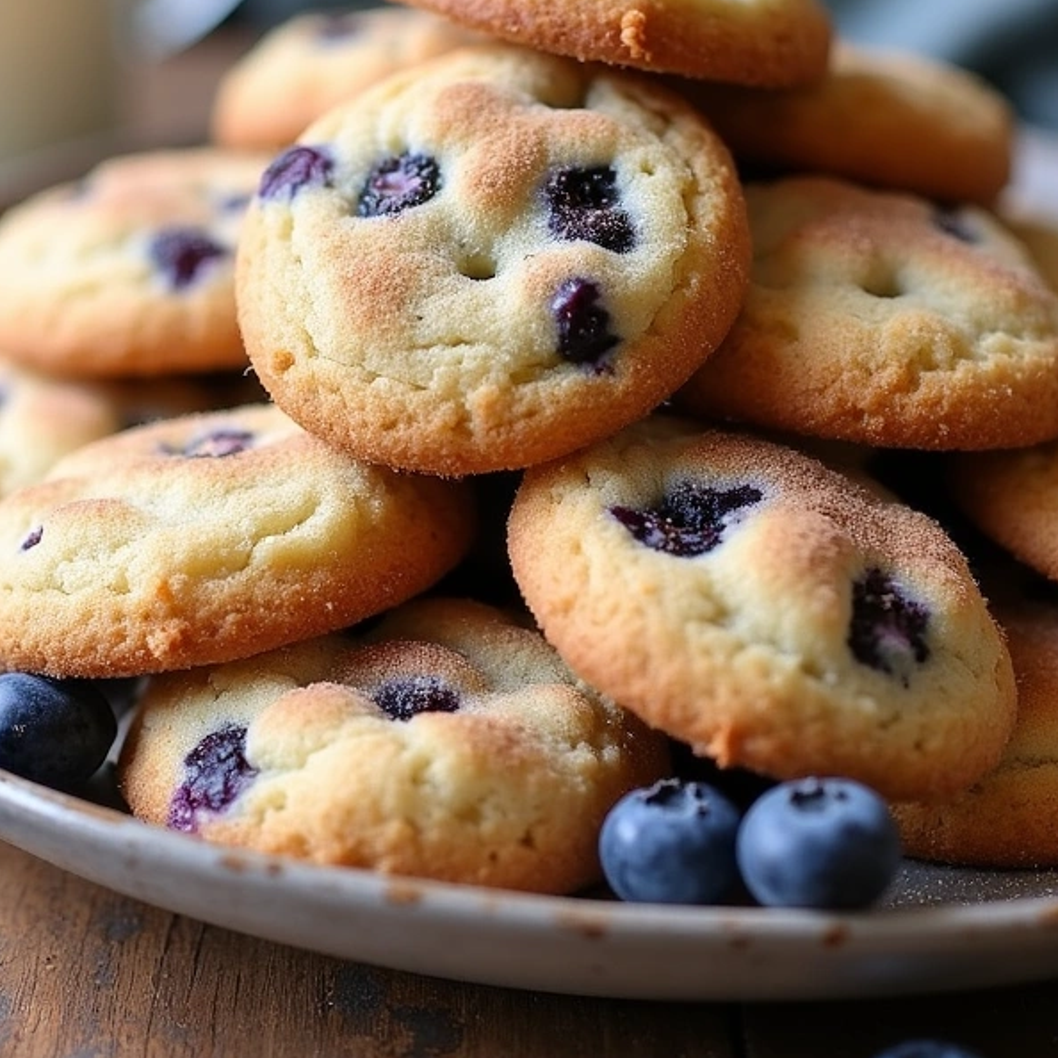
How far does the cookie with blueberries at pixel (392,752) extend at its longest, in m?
I make the cookie with blueberries at pixel (392,752) about 0.060 meters.
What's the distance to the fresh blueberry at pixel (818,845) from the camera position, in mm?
About 330 millimeters.
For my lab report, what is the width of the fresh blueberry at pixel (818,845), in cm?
It measures about 1.7 centimeters.
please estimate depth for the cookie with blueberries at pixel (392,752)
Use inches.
The cookie with blueberries at pixel (392,752) sits about 13.7 inches away.
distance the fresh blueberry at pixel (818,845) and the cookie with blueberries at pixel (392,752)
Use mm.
Best guess: 48 millimeters.
